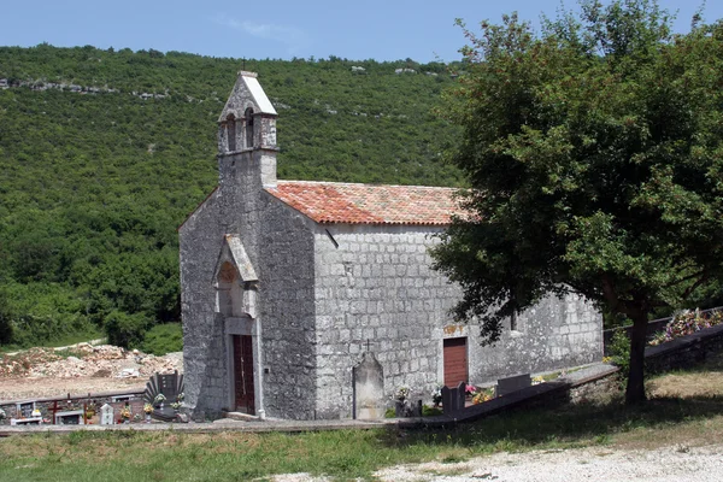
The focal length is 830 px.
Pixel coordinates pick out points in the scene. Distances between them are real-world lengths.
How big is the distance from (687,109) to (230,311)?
11.2 m

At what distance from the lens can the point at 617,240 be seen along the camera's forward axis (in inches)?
500

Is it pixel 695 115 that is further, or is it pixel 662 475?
pixel 695 115

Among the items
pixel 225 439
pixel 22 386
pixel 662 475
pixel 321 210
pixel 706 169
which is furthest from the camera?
pixel 22 386

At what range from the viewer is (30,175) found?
54750 mm

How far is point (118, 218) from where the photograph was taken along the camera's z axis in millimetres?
50000

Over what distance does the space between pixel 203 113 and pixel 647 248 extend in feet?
189

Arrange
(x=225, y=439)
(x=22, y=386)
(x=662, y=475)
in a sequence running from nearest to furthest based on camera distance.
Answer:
(x=662, y=475), (x=225, y=439), (x=22, y=386)

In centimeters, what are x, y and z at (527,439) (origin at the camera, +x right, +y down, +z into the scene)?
(260, 311, 1310)

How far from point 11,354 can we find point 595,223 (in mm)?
29494

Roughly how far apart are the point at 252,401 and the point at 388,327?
3.67 metres

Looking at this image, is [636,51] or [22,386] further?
[22,386]

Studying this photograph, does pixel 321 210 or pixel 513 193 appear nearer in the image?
pixel 513 193

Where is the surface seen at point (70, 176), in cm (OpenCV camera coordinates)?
(-1931, -428, 5534)

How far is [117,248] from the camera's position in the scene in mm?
48750

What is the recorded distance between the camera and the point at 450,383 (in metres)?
19.8

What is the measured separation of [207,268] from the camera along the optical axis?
67.1ft

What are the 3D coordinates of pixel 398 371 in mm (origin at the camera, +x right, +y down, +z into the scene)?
(815, 2898, 18484)

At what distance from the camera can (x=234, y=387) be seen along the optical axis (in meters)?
19.8

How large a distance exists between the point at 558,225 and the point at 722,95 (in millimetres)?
3353

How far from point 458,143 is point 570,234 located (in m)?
3.24

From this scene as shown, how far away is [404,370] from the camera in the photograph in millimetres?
18594

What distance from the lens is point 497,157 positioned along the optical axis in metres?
13.8
